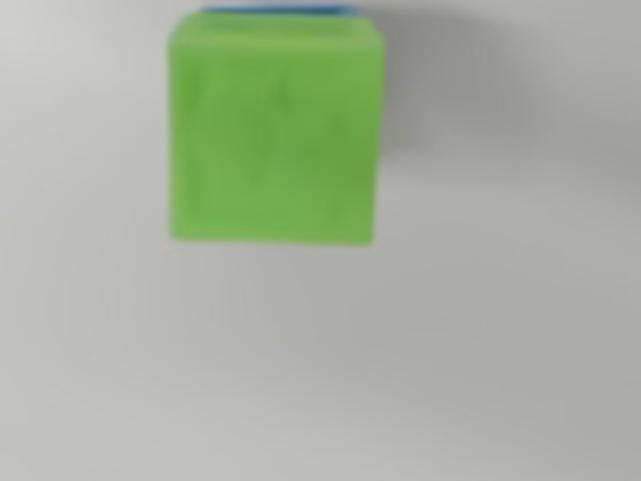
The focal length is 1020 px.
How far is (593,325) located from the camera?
0.395m

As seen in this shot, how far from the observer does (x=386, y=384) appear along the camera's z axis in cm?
40.1

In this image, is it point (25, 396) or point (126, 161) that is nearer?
point (126, 161)

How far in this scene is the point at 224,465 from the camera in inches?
16.18

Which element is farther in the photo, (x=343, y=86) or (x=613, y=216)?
(x=613, y=216)

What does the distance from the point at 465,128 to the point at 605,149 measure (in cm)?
5.1

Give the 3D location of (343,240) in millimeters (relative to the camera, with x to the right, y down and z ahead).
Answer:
(6, 0, 271)

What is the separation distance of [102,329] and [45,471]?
6.6 centimetres

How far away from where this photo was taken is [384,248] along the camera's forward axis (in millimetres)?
384

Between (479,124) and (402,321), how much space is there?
80 mm

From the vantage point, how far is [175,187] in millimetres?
266

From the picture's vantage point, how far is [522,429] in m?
0.408

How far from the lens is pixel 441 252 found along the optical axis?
0.385 metres

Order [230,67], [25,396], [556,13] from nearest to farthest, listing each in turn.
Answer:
[230,67] < [556,13] < [25,396]

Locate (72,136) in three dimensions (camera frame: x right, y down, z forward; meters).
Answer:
(-0.090, -0.038, 0.369)

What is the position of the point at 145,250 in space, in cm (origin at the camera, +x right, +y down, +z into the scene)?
(-6.6, 0.4, 38.3)

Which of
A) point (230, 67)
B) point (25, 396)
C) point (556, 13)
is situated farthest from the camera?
point (25, 396)

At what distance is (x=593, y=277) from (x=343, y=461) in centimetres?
12.0

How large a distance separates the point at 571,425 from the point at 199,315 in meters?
0.151

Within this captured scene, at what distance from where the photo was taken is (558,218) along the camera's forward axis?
0.382 m

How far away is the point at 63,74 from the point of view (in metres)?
0.362

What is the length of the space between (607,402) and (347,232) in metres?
0.182

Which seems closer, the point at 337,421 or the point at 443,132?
the point at 443,132
